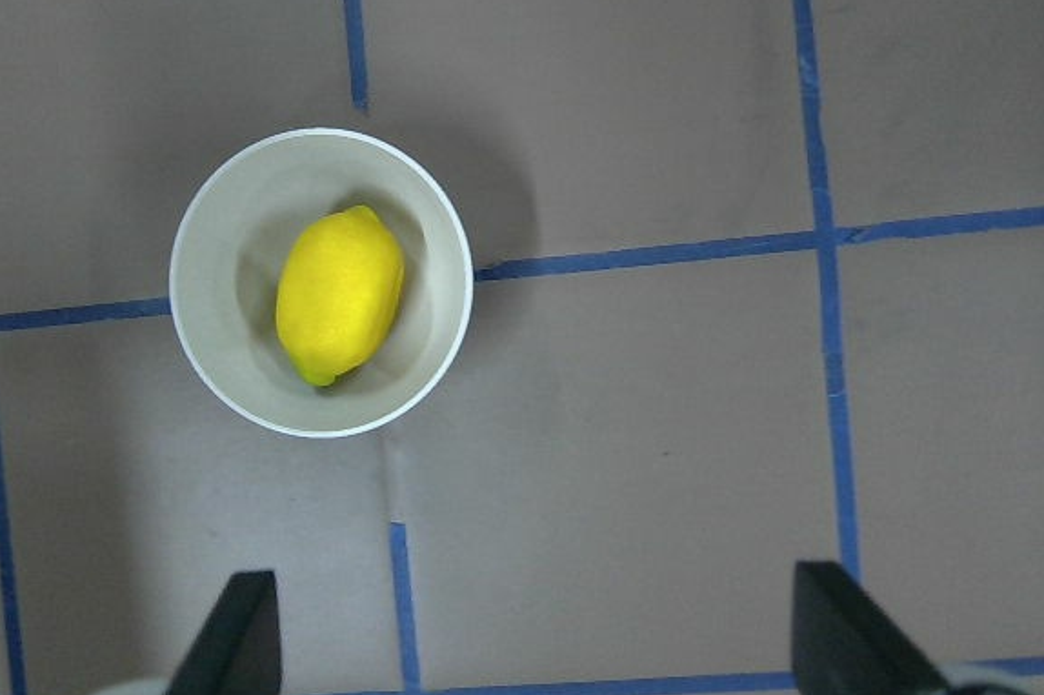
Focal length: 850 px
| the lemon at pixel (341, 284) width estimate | 7.5 centimeters |
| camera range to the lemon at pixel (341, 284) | 42.1 centimeters |
